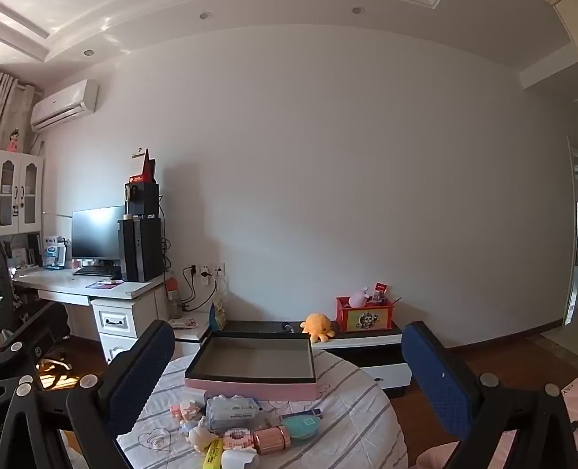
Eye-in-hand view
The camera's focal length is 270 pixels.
How much farther into the scene does the surface at (x=280, y=154) lie than the surface at (x=209, y=467)? In cm, please. Answer in a sentence.

The front-to-back separation from the surface at (x=209, y=467) back to the surface at (x=280, y=154) is 142 cm.

How much farther into the scene does the surface at (x=328, y=277) lie than the surface at (x=140, y=276)? In cm, please. Answer in a sentence.

The front-to-back separation from the surface at (x=140, y=276) back to the surface at (x=328, y=277) is 33 cm.

The surface at (x=141, y=43) — depth? In cm, please. Answer in a sentence.

In camera coordinates, the surface at (x=141, y=43) has a depth of 158 cm.

The surface at (x=343, y=268) is how far from the camera? In cm, please. Answer in a sentence.

The picture puts the surface at (x=343, y=268) at a depth of 172 cm.

How much distance separates the camera from the surface at (x=340, y=58)? In cm, please. Answer in a sentence.

In this image, the depth of the surface at (x=340, y=58) is roughly 167 cm.

